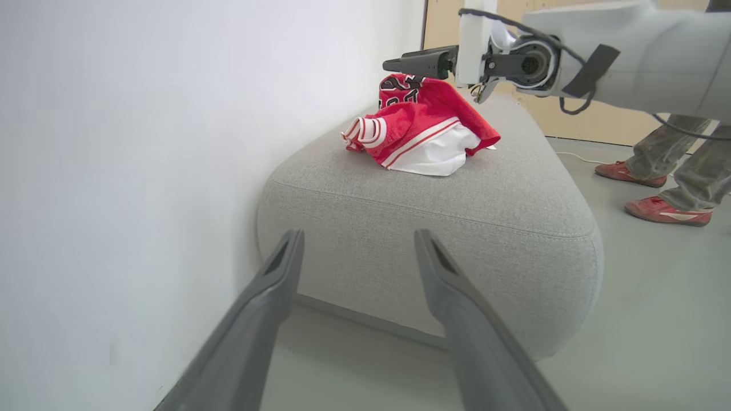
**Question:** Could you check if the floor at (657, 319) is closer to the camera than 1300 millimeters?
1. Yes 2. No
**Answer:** 1.

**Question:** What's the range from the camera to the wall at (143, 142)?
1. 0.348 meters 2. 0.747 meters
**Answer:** 1.

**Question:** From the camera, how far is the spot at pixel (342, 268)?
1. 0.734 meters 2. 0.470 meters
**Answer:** 2.

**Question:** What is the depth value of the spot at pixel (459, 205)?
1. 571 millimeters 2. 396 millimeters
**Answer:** 2.

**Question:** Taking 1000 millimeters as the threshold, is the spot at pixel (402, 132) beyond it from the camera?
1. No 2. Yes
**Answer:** 1.

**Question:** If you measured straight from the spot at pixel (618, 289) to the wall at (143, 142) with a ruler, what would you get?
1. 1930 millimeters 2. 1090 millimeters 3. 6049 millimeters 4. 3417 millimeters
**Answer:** 2.

